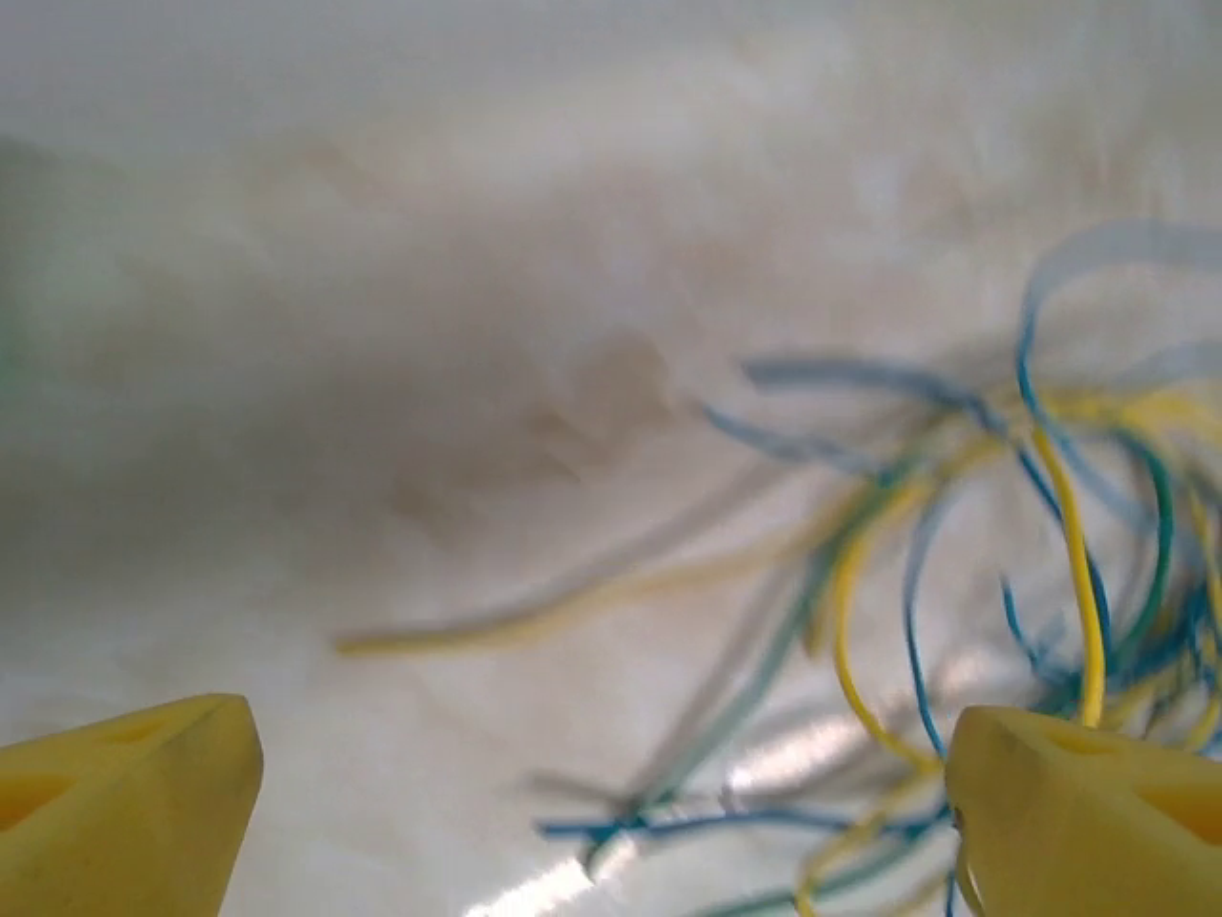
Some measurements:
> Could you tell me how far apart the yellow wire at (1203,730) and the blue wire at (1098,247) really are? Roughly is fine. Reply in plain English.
Between the yellow wire at (1203,730) and the blue wire at (1098,247), the distance is 138mm.
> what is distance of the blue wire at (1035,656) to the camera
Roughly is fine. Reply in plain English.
The picture puts the blue wire at (1035,656) at a depth of 201mm.
